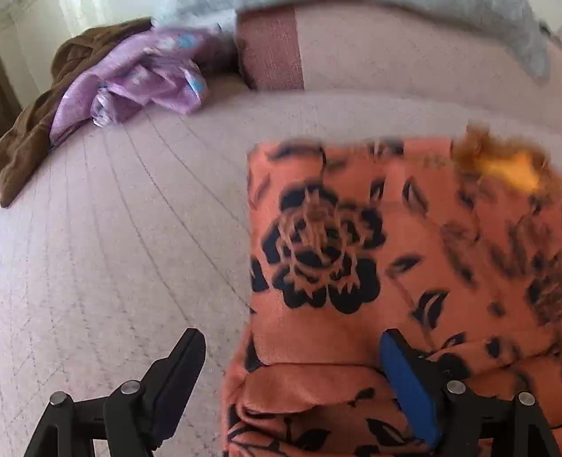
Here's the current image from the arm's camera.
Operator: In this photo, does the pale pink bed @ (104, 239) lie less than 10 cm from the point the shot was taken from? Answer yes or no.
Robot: no
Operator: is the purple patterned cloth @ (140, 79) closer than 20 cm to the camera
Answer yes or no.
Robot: no
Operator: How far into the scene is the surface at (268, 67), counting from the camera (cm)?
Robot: 36.5 cm
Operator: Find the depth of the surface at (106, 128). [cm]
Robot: 32.6 cm
